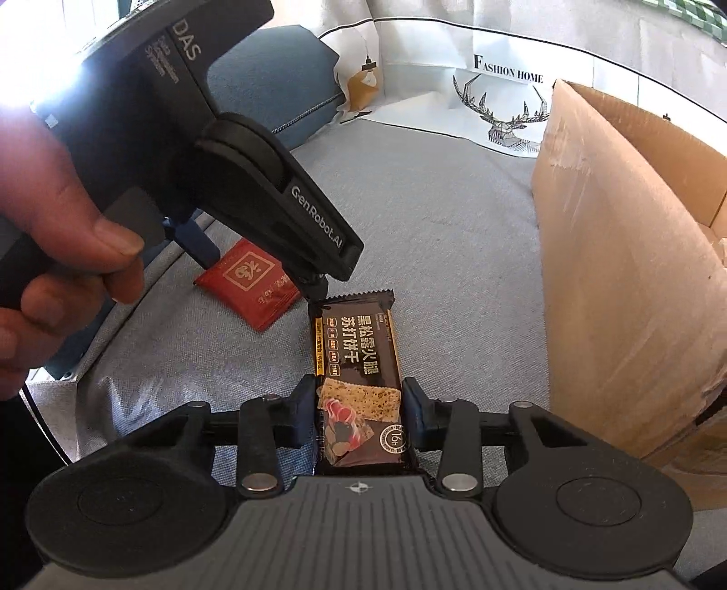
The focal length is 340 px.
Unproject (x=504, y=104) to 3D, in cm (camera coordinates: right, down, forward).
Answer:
(24.9, -34.5, 47.2)

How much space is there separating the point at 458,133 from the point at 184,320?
0.417m

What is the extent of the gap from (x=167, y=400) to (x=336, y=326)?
0.112m

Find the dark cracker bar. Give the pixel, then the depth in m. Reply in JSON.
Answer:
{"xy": [359, 390], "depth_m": 0.123}

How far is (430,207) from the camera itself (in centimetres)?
29.5

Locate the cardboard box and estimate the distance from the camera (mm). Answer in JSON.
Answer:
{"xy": [627, 272], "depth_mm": 100}

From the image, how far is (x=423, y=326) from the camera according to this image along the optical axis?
207 millimetres

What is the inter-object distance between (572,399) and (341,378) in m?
0.112

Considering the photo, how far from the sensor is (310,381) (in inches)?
4.91

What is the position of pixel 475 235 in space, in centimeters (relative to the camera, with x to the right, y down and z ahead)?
(9.6, -5.8, 26.9)

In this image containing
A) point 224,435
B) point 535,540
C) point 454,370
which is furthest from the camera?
point 454,370

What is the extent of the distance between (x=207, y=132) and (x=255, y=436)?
0.316 feet

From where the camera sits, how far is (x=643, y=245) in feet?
0.288

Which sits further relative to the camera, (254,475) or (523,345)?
(523,345)

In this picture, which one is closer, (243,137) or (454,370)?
(243,137)

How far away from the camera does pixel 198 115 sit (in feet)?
0.299

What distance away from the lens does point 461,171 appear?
345 millimetres

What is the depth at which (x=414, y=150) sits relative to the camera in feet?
1.230

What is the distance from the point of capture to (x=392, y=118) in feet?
1.448
